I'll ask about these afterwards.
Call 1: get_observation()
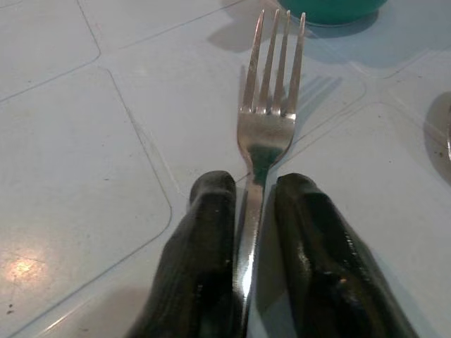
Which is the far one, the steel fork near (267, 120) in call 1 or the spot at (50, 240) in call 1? The steel fork near (267, 120) in call 1
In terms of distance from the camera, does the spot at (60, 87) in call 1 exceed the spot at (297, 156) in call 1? Yes
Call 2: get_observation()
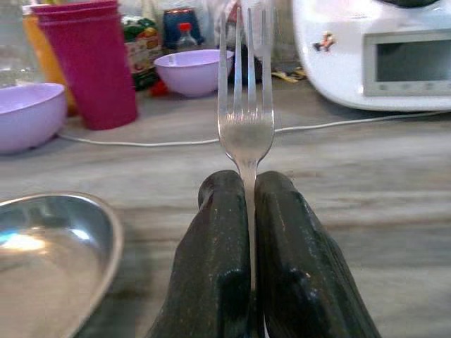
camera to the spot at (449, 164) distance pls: About 26.8cm
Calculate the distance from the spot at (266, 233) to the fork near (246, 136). About 6.1cm
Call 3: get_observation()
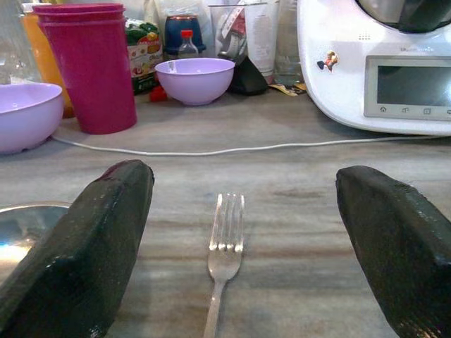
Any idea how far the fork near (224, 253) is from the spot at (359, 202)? About 13.9cm
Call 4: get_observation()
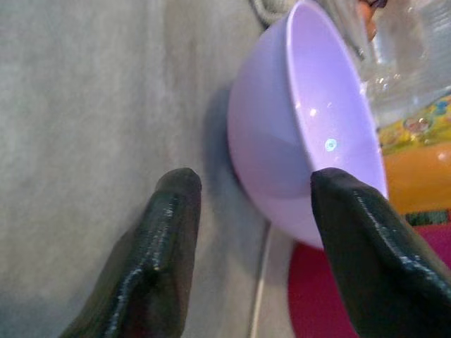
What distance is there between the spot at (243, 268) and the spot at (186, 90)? About 9.9cm
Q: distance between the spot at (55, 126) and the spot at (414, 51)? About 54.0cm
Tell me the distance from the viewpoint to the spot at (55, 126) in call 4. About 9.2cm
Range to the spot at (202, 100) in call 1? About 13.2cm
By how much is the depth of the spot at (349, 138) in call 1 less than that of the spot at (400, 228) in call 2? 8.4cm
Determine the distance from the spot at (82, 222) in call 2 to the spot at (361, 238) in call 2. About 20.3cm
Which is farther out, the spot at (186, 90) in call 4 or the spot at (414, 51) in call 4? The spot at (414, 51) in call 4
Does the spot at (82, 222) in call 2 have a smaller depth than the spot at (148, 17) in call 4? No
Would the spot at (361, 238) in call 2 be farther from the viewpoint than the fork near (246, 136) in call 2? Yes
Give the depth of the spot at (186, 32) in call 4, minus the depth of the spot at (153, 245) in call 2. -5.5cm
